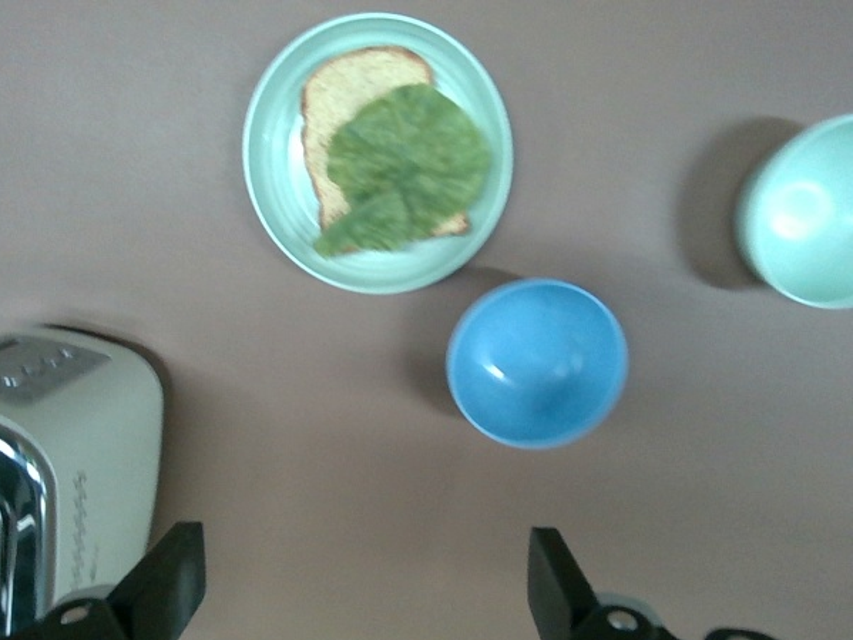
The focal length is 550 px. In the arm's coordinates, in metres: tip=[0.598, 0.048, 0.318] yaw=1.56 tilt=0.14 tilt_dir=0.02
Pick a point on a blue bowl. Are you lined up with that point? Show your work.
Blue bowl: pixel (537, 362)
Going straight down, the gripper lands at: (387, 335)
Gap right in the picture ≈ 0.126 m
Gap up in the picture ≈ -0.024 m
Picture right, in the arm's axes = (cos(yaw), sin(yaw)) = (cos(1.56), sin(1.56)) = (0.011, 1.000)
Picture up, in the arm's axes = (-sin(yaw), cos(yaw)) = (-1.000, 0.011)
Move = gap right · picture right + gap up · picture up = 0.126 · (0.011, 1.000) + (-0.024) · (-1.000, 0.011) = (0.025, 0.126) m
Target = tip + move = (0.598, 0.048) + (0.025, 0.126) = (0.623, 0.174) m
Distance to move = √(0.025² + 0.126²) = 0.128 m
Lined up (within 0.02 m)? 0.128 ≥ 0.02, so no
